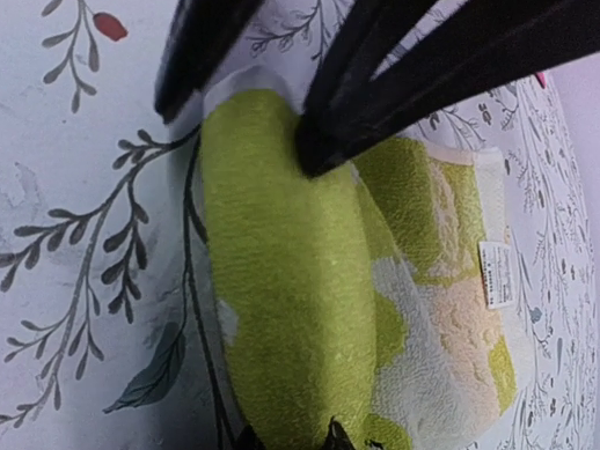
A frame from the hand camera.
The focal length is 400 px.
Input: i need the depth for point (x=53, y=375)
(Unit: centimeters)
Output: approx. 6.9 centimeters
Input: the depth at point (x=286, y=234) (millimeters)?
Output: approx. 79 millimeters
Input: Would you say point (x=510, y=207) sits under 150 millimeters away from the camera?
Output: no
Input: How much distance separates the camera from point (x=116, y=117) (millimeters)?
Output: approx. 89 millimeters
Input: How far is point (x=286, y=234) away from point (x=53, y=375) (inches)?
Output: approx. 2.3 inches
